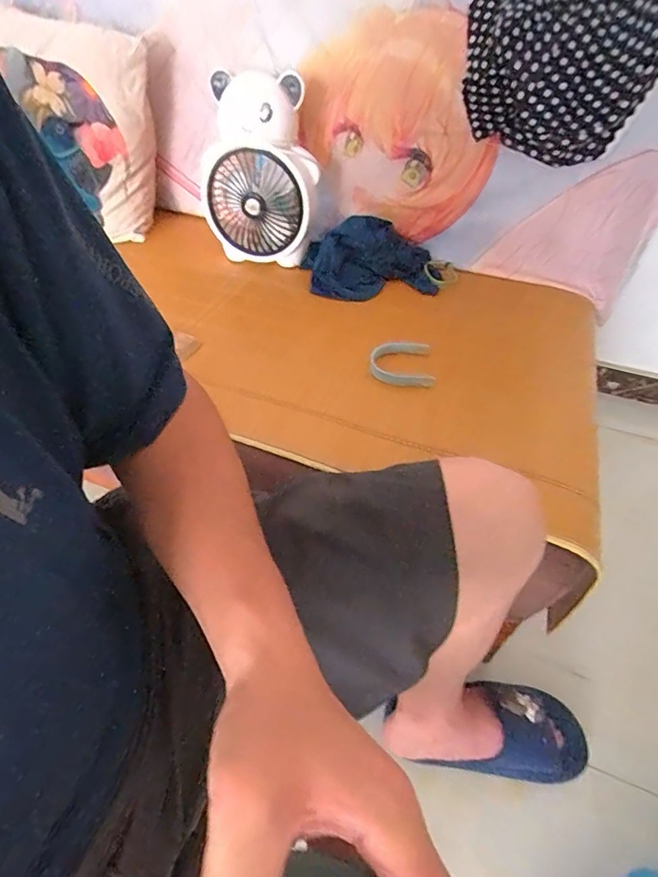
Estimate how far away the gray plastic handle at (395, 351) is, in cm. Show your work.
Opposite edges: (372, 376), (433, 377)
Actual size: about 9.7 cm
Size in pixels = sqrt((433 - 372)^2 + (377 - 376)^2) = 61 px
Focal length: about 460 px
Depth = focal length * actual size / size in pixels = 460 * 9.7 / 61 = 73.1 cm
